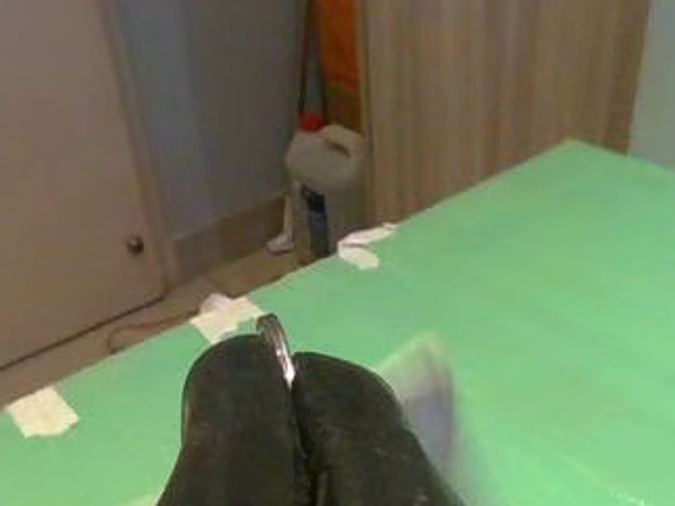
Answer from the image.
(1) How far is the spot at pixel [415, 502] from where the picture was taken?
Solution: About 7 centimeters.
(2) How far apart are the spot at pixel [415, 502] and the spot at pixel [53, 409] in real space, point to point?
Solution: About 47 centimeters.
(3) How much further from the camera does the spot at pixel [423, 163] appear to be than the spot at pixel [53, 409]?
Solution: About 60 centimeters.
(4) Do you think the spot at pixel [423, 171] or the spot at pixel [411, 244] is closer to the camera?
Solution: The spot at pixel [411, 244].
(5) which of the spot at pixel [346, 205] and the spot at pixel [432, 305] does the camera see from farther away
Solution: The spot at pixel [346, 205].
